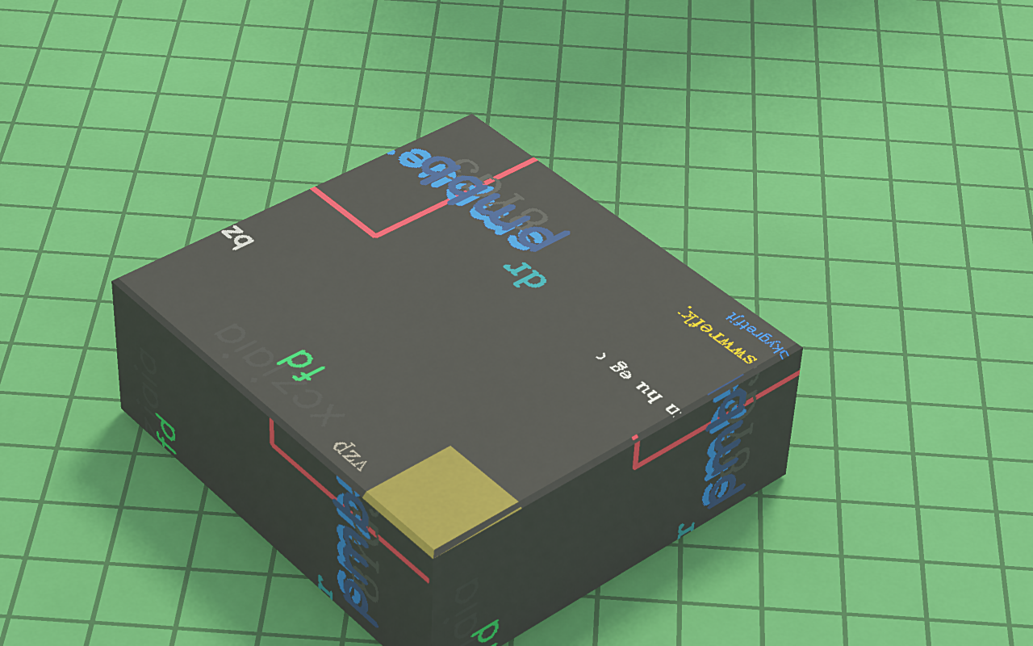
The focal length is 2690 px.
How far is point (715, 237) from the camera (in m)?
0.509
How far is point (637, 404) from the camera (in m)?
0.426
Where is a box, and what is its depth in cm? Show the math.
Pixel: (454, 387)
Opposite edges: (231, 508), (662, 248)
Size in the image = √((662 - 231)² + (508 - 248)²) = 503 px
Physical size ≈ 8.5 cm
Distance from the camera = focal length × physical size / size in the image = 2690 × 8.5 / 503 = 45.5 cm
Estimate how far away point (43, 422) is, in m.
0.462
